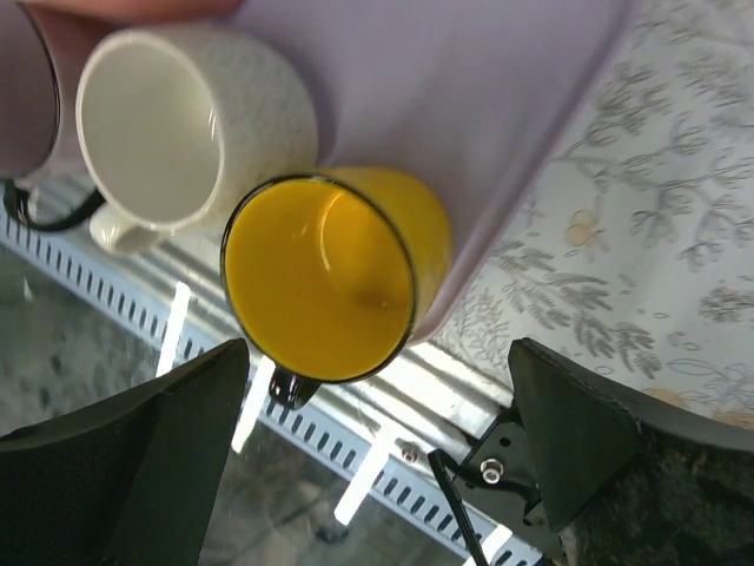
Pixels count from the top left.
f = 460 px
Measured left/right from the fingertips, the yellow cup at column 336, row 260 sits 1 in left.
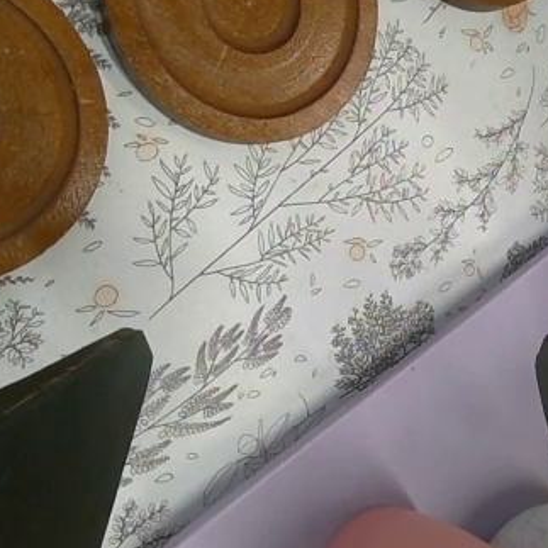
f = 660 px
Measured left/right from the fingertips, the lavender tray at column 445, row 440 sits 2 in right.
